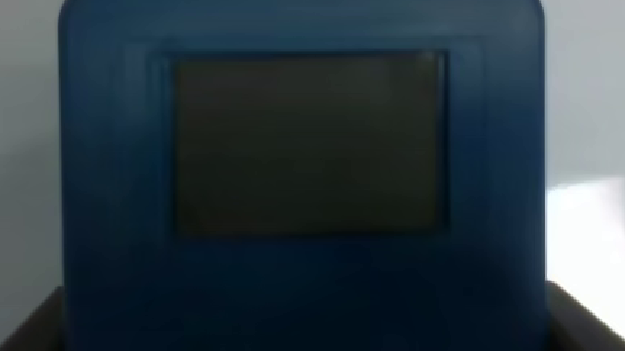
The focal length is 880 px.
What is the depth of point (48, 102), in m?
0.17
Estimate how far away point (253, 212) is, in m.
0.10
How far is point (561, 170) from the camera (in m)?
0.18
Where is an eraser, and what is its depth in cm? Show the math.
Pixel: (299, 132)
Edge pixels: (64, 236), (542, 233)
Size in the image = sqrt((542 - 64)**2 + (236 - 233)**2) = 478 px
Real size ~ 5.7 cm
Distance from the camera = focal length * real size / size in the image = 880 * 5.7 / 478 = 10.5 cm
